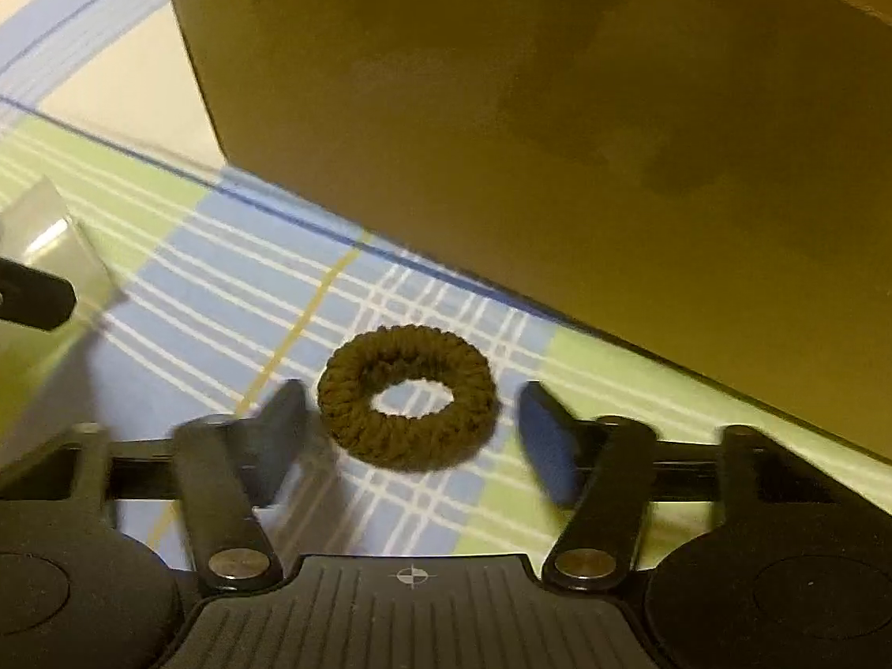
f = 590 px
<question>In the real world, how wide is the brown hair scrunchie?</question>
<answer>5.0 cm.</answer>
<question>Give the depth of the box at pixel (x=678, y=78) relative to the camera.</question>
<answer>10.2 cm.</answer>
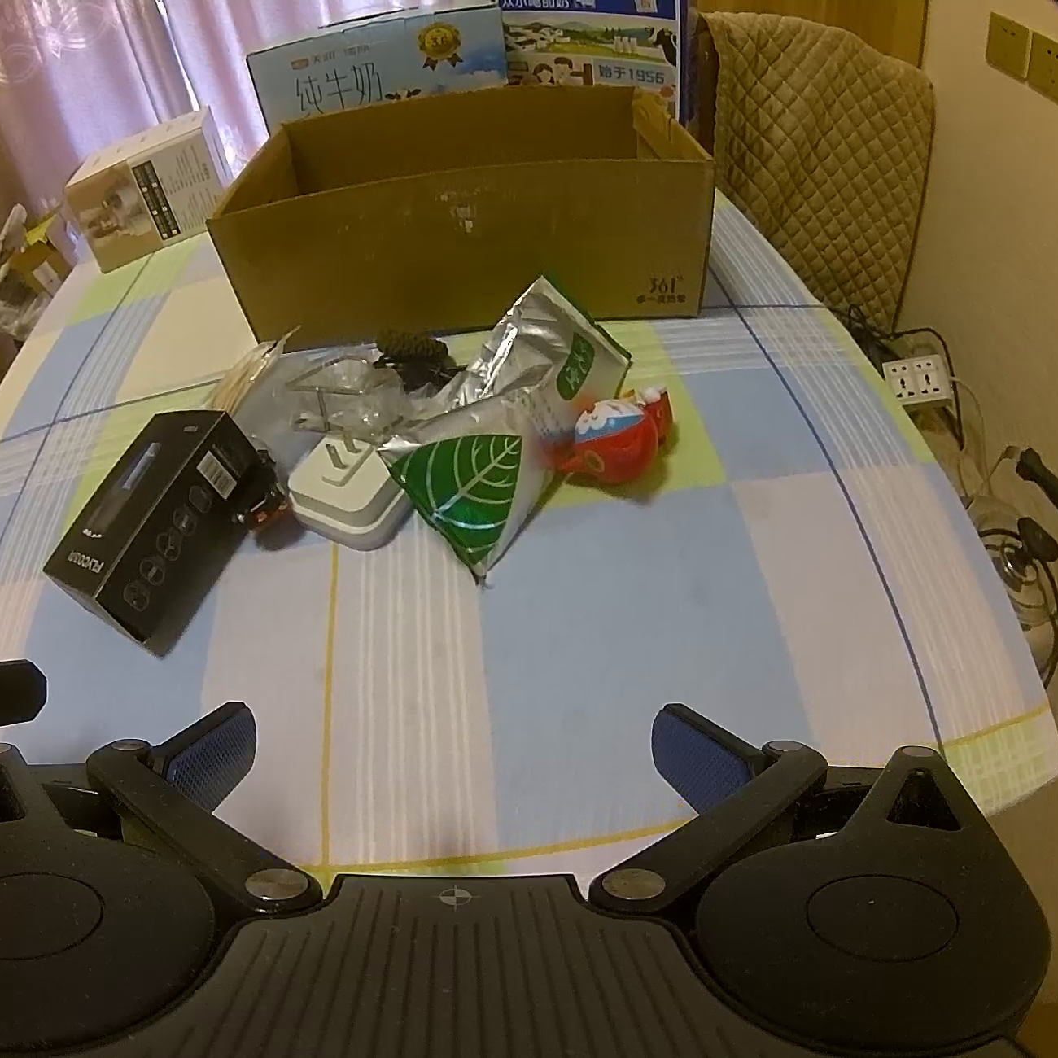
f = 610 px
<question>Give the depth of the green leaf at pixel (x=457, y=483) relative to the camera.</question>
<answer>29.5 cm.</answer>
